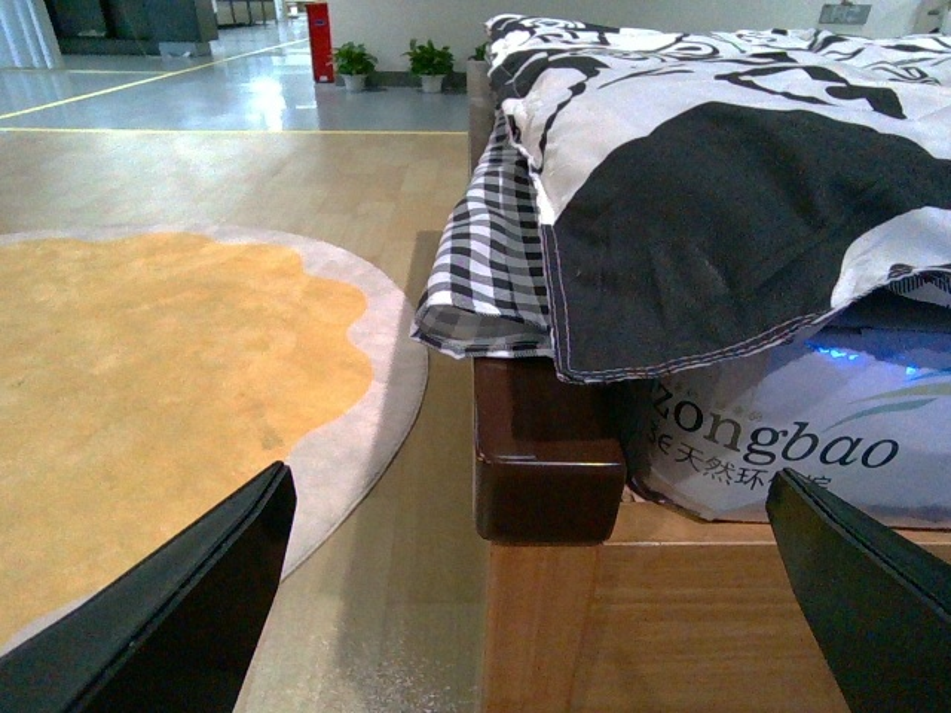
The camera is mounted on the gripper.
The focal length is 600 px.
- Is the tool tip closer to the white printed mattress cover near (773, 440) or the checked sheet near (483, 282)?
(A) the checked sheet
(B) the white printed mattress cover
- B
